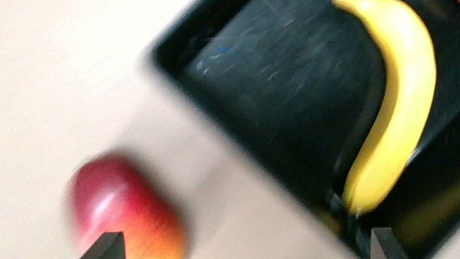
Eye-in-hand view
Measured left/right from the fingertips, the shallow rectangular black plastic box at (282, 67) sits 1.4 cm to the right.
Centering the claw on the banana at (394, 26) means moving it 10.7 cm to the right and 9.2 cm up.
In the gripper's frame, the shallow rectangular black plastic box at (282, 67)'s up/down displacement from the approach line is 5.7 cm up.
